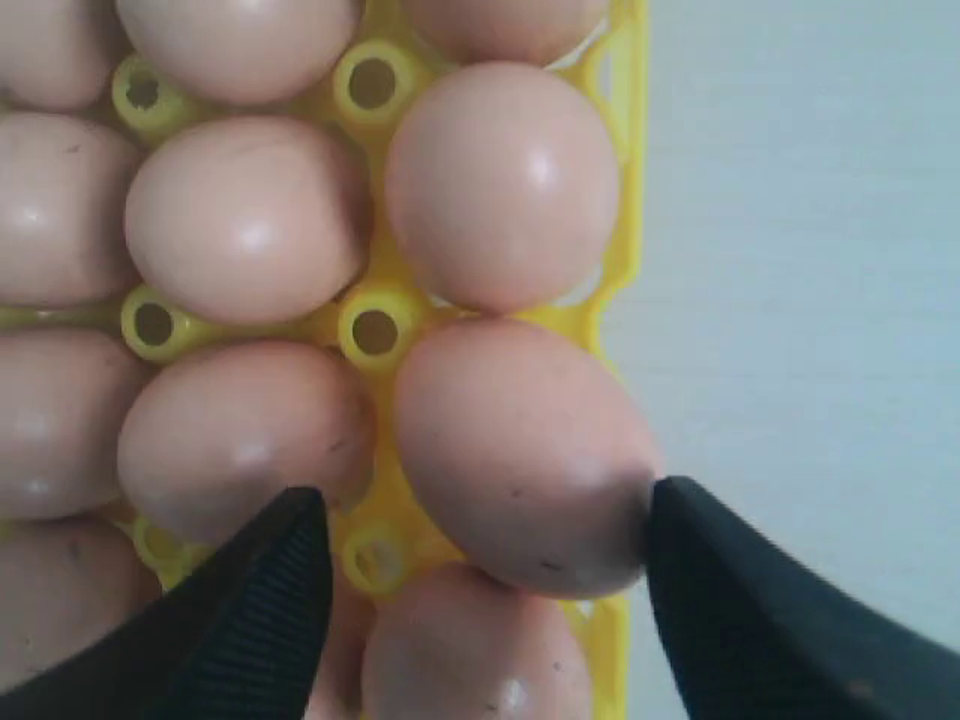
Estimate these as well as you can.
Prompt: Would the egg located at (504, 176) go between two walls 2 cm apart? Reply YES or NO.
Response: NO

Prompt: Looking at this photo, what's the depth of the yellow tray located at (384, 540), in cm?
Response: 15 cm

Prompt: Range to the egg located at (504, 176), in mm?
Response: 119 mm

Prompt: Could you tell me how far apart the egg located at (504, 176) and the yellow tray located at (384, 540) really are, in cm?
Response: 8 cm

